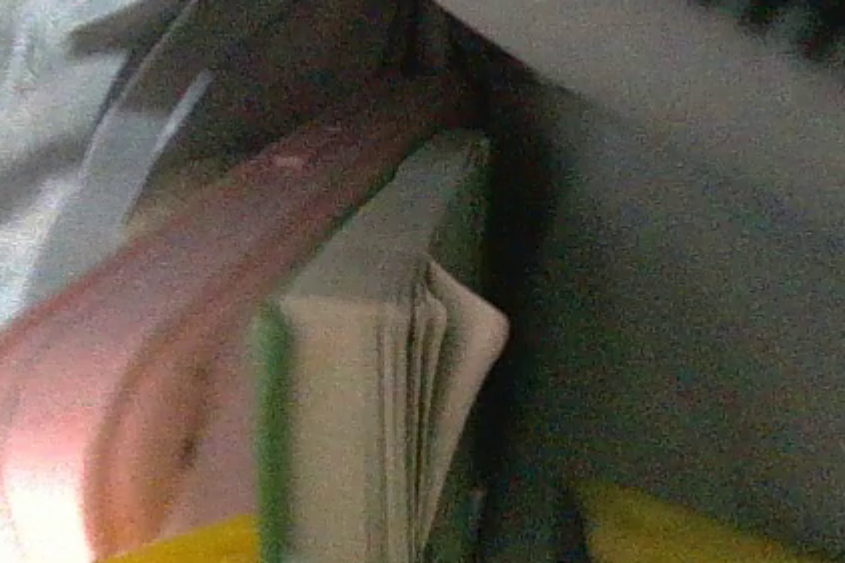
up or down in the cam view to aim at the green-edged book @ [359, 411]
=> up
